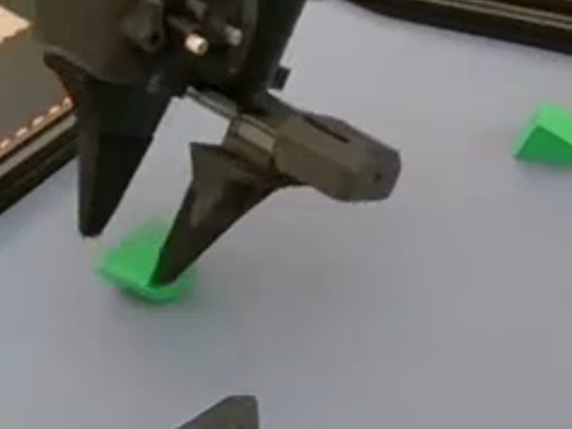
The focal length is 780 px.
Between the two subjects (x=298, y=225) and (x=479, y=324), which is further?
(x=298, y=225)

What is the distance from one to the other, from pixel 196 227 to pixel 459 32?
33.3cm

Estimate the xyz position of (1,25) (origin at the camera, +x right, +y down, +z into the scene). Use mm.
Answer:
(-883, -584, 2619)

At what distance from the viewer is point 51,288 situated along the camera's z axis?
14.66 inches

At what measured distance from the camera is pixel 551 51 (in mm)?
558

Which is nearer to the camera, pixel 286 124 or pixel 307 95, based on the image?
pixel 286 124

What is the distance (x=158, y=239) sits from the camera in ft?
1.260

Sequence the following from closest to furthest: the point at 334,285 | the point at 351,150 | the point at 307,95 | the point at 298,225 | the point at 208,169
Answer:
the point at 351,150, the point at 208,169, the point at 334,285, the point at 298,225, the point at 307,95

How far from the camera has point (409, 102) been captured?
50.2cm

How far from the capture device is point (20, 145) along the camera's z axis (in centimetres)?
44.4

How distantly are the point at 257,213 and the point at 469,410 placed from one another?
0.531ft

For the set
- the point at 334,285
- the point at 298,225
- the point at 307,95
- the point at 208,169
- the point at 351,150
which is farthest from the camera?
the point at 307,95

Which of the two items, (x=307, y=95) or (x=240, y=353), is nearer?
(x=240, y=353)

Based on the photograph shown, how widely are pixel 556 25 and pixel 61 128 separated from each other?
34.6 cm

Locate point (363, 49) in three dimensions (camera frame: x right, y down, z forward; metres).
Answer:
(0.056, -0.115, 0.562)

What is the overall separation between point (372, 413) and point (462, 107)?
0.254m

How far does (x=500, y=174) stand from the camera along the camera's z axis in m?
0.438

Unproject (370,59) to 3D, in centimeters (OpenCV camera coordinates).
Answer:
(6.0, -10.6, 55.2)

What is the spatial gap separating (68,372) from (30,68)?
217.9 cm

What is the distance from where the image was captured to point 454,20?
58.8 centimetres

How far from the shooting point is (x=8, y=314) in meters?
0.360

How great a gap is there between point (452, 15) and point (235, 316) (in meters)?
0.338

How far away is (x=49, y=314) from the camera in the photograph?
1.177ft
